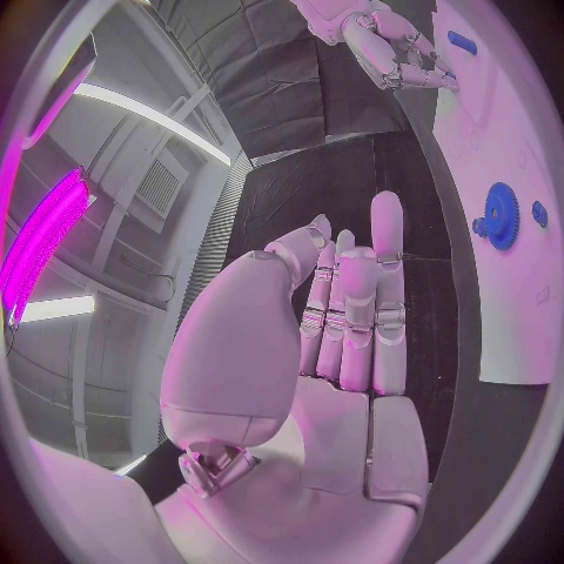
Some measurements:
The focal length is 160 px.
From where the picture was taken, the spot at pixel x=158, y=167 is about 1.35 metres away.
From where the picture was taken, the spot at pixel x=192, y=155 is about 1.76 metres away.
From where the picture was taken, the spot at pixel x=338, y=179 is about 0.86 metres away.
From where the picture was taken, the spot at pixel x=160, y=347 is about 1.24 metres away.
